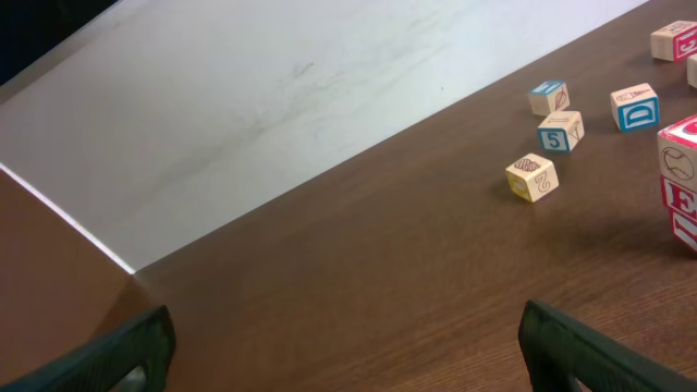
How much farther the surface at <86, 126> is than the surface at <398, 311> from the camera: 10.0 inches.
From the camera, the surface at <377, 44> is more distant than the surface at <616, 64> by 3.6 inches.
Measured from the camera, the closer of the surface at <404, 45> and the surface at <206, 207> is the surface at <404, 45>.
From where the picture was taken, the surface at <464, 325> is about 10.6 inches away.
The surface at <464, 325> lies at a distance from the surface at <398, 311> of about 2.4 inches.
